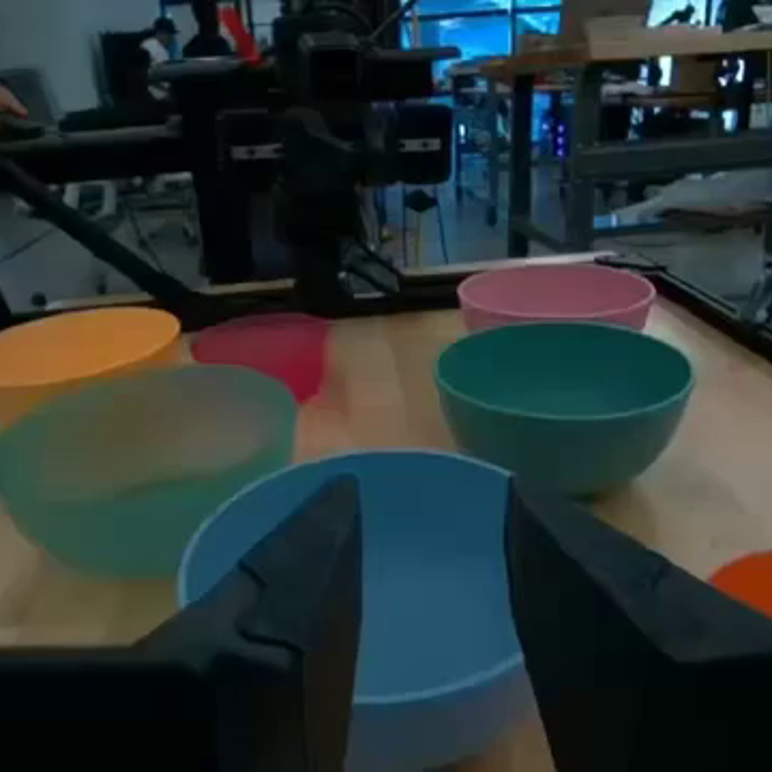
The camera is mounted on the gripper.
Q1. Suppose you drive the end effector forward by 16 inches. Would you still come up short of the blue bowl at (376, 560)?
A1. No.

